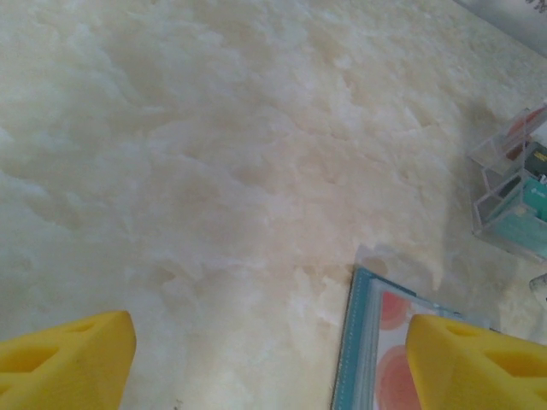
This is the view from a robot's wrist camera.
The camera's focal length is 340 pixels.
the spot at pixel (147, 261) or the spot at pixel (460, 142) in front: The spot at pixel (147, 261)
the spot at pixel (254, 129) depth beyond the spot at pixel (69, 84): 49 millimetres
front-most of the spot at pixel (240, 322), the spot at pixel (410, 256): The spot at pixel (240, 322)
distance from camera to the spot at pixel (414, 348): 90 millimetres
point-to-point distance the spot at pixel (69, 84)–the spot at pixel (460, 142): 371 millimetres
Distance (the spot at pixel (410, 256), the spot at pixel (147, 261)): 206 millimetres
